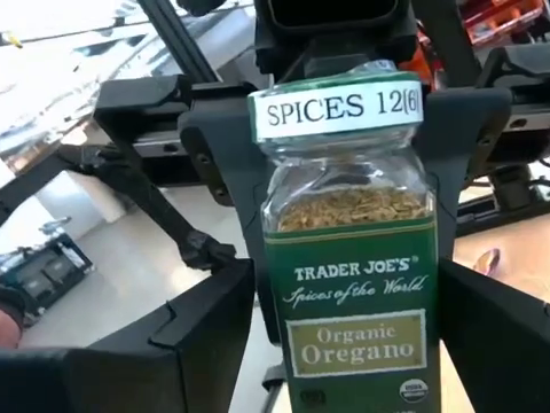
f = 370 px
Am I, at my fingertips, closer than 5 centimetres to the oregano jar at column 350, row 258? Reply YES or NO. YES
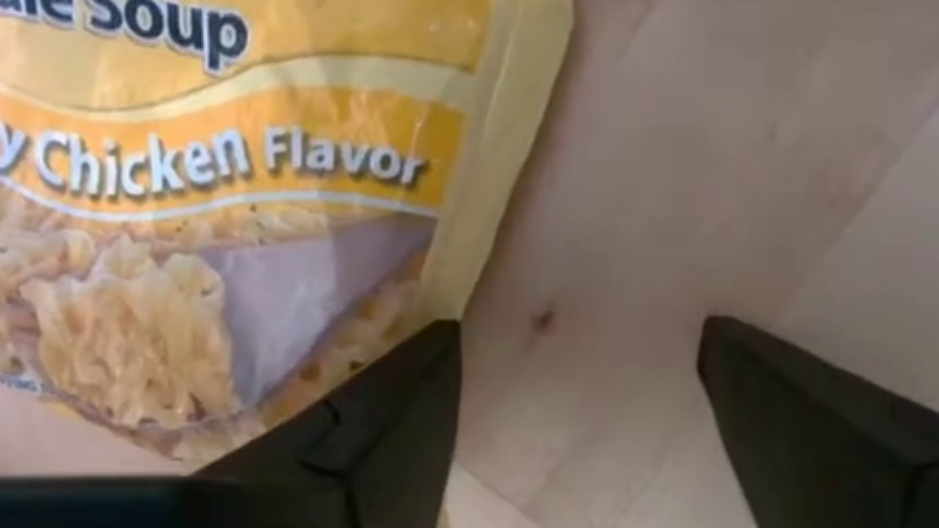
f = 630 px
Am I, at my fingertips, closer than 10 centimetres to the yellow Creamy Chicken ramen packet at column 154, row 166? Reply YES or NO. YES
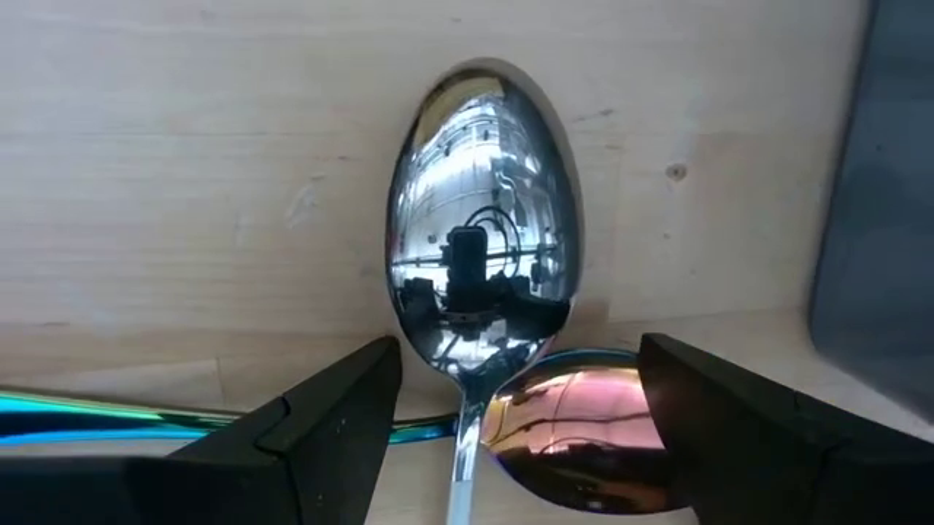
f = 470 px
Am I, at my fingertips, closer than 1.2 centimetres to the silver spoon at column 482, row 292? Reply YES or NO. NO
